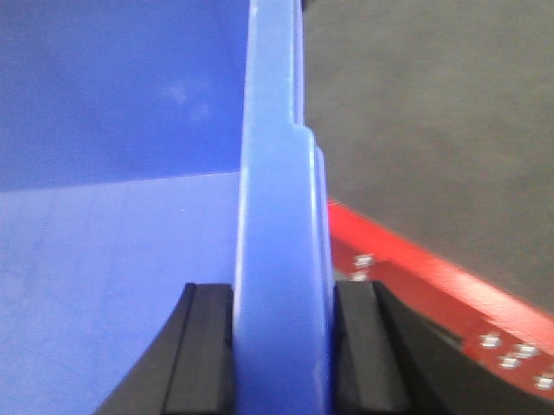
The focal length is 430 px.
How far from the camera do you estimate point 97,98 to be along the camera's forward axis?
0.264m

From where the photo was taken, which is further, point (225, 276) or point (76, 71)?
point (225, 276)

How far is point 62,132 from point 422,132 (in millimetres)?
489

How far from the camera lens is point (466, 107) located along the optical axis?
0.644 m

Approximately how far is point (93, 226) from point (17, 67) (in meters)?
0.123

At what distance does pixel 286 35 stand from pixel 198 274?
0.187 meters

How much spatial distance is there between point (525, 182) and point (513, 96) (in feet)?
0.557

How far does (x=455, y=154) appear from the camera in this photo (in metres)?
0.592

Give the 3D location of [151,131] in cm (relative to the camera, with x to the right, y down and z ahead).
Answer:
(-8.4, -4.2, 29.0)

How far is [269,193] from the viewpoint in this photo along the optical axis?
115 millimetres

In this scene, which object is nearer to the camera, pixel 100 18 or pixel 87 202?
pixel 100 18

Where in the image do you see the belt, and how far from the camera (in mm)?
(281, 225), 110 mm

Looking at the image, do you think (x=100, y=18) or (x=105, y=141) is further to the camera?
(x=105, y=141)

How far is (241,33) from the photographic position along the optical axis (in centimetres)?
23.6

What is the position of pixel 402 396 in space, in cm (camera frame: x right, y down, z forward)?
(2.1, 3.5, 7.3)

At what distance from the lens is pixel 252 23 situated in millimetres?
156

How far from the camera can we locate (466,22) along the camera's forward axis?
30.15 inches

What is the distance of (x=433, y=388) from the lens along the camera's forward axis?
6.6cm
